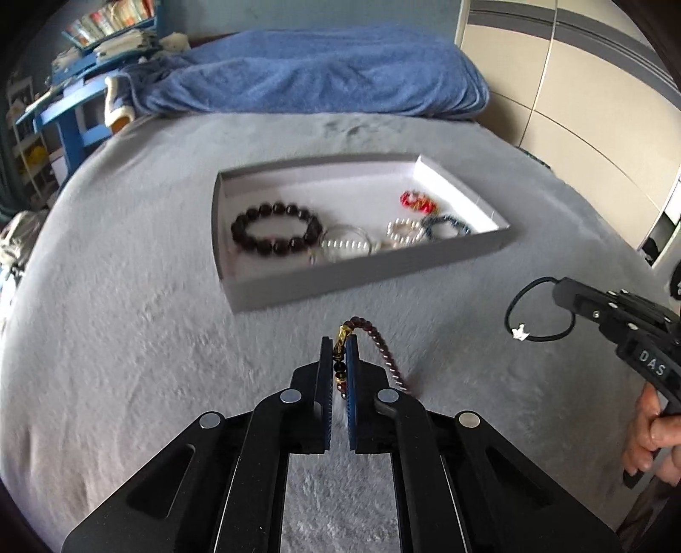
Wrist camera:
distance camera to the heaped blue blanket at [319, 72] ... 0.64 meters
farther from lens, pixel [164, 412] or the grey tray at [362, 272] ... the grey tray at [362, 272]
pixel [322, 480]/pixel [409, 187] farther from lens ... pixel [409, 187]
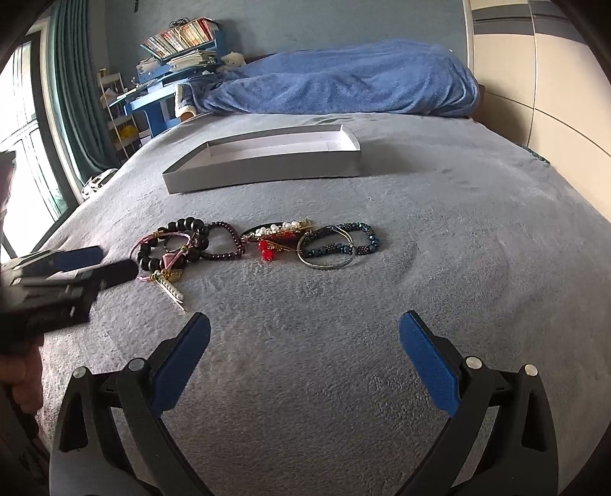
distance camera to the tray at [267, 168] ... 0.29 meters
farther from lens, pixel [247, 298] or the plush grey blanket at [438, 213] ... the plush grey blanket at [438, 213]
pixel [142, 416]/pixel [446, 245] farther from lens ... pixel [446, 245]
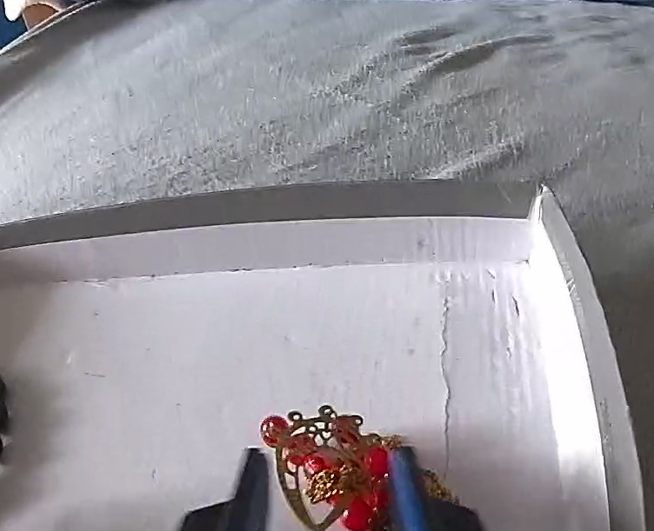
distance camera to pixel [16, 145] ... 0.40 meters
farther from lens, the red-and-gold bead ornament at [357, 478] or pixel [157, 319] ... pixel [157, 319]
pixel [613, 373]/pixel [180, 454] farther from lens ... pixel [180, 454]
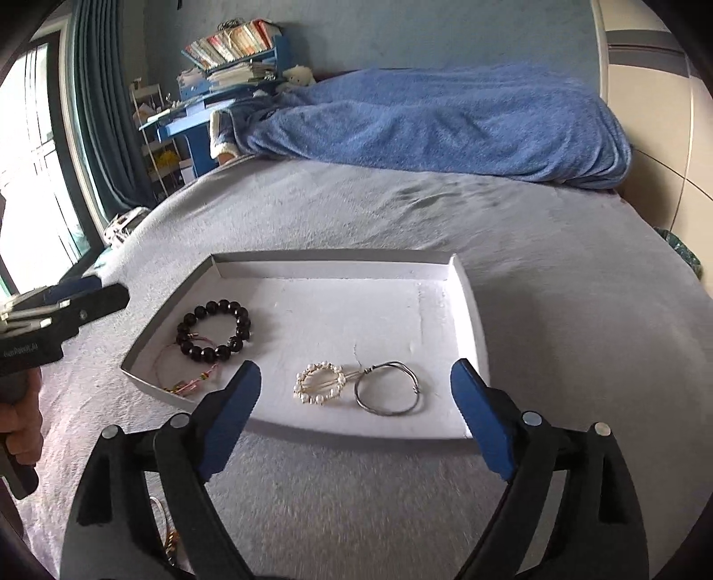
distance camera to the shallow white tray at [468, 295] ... 0.22 meters
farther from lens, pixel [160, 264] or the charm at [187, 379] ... pixel [160, 264]
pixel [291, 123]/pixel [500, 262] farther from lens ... pixel [291, 123]
